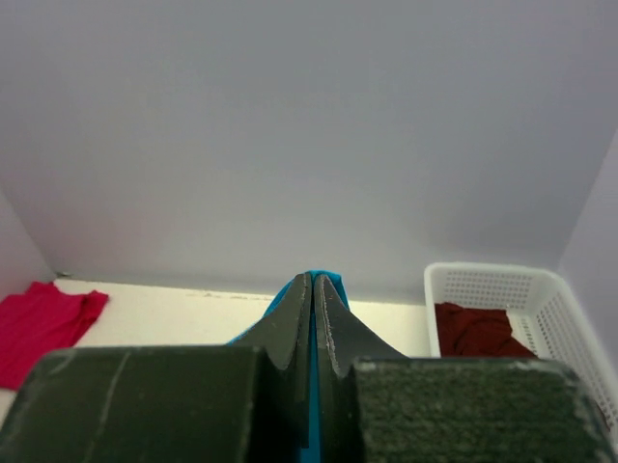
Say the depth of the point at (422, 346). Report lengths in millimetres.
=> The camera is separated from the point at (422, 346) by 742 millimetres.
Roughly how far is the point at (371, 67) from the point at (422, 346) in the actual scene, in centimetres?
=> The point at (371, 67) and the point at (422, 346) sit about 51.7 centimetres from each other.
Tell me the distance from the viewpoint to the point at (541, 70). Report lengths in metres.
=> In camera coordinates, the point at (541, 70) has a depth of 0.545 metres.
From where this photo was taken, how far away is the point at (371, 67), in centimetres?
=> The distance from the camera to the point at (371, 67) is 57.7 centimetres.
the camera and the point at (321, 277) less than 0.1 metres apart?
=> no
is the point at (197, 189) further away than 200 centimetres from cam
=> no
